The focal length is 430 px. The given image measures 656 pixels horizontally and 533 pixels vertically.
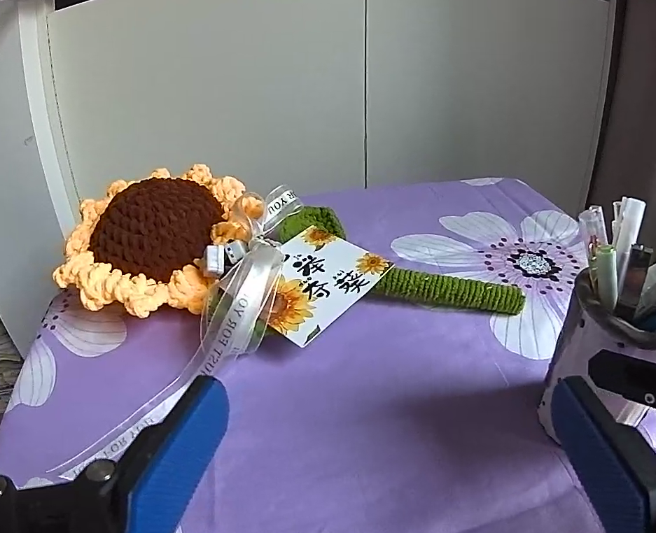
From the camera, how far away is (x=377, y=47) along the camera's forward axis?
62.4 centimetres

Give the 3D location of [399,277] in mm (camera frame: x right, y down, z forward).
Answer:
(55, 8, 332)

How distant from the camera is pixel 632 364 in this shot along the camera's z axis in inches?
5.64

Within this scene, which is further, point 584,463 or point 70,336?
point 70,336

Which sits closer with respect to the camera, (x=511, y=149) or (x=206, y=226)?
(x=206, y=226)

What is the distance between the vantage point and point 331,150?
0.71m

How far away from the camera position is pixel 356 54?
624mm

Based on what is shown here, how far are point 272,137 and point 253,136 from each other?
0.03 metres

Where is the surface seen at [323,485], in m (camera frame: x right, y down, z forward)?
(-0.006, 0.119, 0.212)

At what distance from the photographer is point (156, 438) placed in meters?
0.09

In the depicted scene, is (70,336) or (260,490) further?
(70,336)

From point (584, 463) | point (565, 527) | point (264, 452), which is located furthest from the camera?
point (264, 452)

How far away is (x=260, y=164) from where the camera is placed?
0.70 meters

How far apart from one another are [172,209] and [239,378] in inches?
6.21

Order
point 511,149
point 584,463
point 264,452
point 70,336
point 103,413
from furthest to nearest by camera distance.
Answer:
point 511,149 → point 70,336 → point 103,413 → point 264,452 → point 584,463

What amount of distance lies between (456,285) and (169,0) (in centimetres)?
57.3

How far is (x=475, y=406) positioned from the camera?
24.9 cm

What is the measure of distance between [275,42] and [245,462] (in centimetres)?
58.2

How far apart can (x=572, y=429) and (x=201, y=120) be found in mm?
666

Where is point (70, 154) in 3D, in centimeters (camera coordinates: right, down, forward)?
(-44.2, -18.2, 61.5)

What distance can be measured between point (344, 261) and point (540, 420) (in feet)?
0.62

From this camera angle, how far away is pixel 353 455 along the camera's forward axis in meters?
0.23

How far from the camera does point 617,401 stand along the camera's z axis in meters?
0.17
